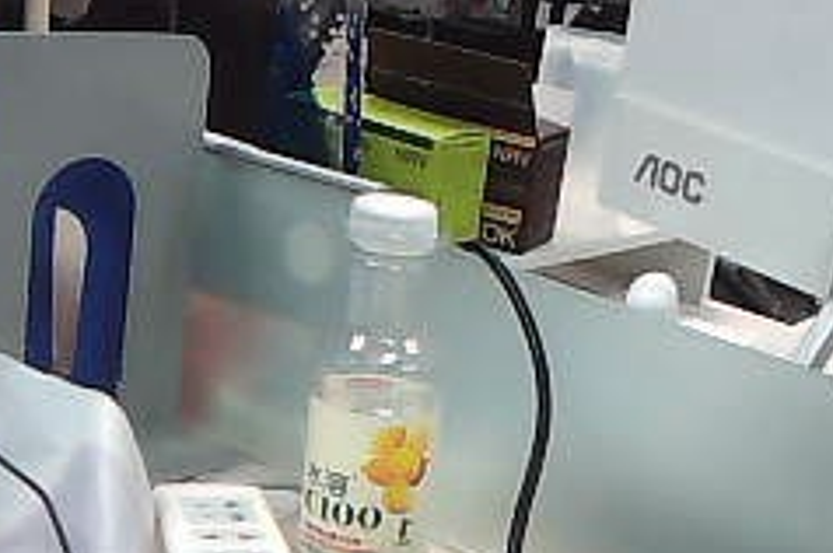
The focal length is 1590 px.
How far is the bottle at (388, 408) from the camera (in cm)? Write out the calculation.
True span ≈ 5.9 cm
Opposite edges: (311, 405), (437, 410)
Span in pixels = √((437 − 311)² + (410 − 405)²) = 126 px
Depth = focal length × true span ÷ span in pixels = 1590 × 5.9 ÷ 126 = 74.5 cm
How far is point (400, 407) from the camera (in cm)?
74.1
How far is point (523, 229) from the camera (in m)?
1.136
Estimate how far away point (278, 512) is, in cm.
82.9
